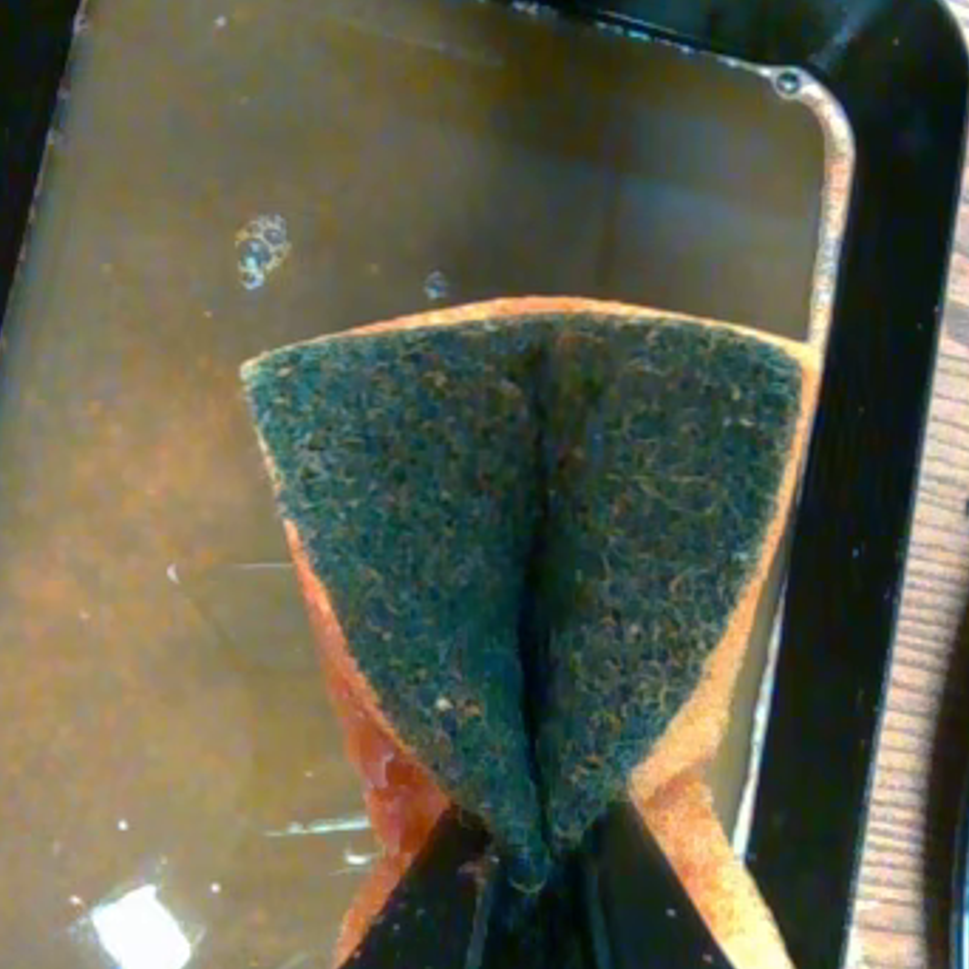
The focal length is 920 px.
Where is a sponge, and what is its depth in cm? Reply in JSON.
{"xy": [534, 449], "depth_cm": 9.1}
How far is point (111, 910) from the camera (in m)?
0.182
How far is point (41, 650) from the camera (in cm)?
18.1
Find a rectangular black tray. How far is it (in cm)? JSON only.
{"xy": [874, 43], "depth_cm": 19.0}
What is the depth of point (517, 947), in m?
0.077
